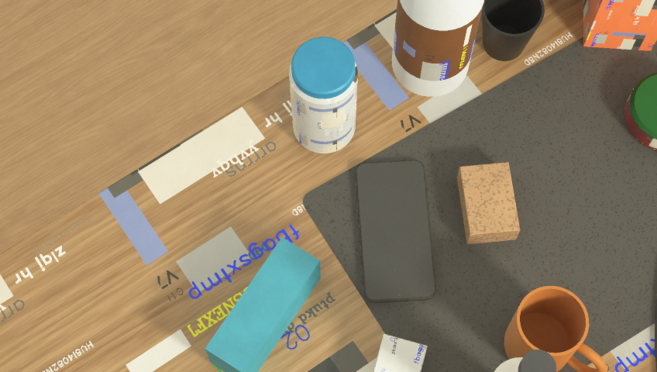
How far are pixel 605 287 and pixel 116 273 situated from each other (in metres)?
0.521

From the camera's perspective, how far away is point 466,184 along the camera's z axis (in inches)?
50.86

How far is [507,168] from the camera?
1298mm

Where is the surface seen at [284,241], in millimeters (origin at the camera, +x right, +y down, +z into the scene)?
(-45, 57, 1239)

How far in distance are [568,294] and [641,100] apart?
0.265m

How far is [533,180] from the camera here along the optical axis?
1328 millimetres

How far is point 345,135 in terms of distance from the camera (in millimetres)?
1309

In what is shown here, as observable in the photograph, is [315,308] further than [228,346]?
Yes

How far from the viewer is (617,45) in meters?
1.378

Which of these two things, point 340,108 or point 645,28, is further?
point 645,28

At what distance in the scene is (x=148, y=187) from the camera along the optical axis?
4.355 ft

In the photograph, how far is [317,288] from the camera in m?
1.285

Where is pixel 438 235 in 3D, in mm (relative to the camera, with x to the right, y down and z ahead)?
(119, 54, 1305)

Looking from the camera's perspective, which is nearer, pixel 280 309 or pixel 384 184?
pixel 280 309

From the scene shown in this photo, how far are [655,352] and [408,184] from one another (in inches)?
12.31

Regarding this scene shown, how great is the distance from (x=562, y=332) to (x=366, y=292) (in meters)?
0.209

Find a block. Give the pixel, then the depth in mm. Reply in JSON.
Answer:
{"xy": [265, 309], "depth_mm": 1213}

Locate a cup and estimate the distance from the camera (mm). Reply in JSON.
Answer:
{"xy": [510, 22], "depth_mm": 1389}

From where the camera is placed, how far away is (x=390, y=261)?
1.286 metres
